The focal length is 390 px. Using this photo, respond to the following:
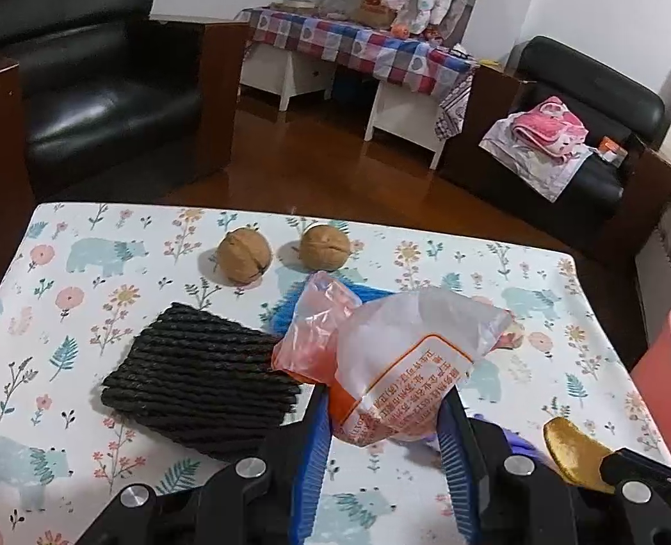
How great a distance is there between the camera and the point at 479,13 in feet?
5.492

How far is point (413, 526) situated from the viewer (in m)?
0.162

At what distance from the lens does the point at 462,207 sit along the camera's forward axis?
149.6 cm

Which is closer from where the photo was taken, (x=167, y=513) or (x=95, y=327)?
(x=167, y=513)

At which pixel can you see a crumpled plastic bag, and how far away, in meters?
(408,366), 0.112 meters

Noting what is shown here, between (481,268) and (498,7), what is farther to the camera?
(498,7)

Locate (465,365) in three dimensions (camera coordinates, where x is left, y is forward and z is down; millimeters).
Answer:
(-38, 110, 27)

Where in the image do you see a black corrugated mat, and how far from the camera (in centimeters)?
[204,380], 19.2 centimeters

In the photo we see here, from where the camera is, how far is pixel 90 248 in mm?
260

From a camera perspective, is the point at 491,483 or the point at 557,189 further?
the point at 557,189

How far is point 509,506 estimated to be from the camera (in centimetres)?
6.5

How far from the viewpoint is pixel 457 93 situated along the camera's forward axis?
1.413 meters

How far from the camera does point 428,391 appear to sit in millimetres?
109

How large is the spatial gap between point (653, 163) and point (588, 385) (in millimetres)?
1365

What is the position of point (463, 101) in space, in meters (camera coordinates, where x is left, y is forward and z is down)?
(-0.491, 1.413, -0.690)

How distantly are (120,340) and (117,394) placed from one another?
0.053 metres

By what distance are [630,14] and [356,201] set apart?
1791 millimetres

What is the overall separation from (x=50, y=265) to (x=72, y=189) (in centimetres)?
74.5

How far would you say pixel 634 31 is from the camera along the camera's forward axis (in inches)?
51.70
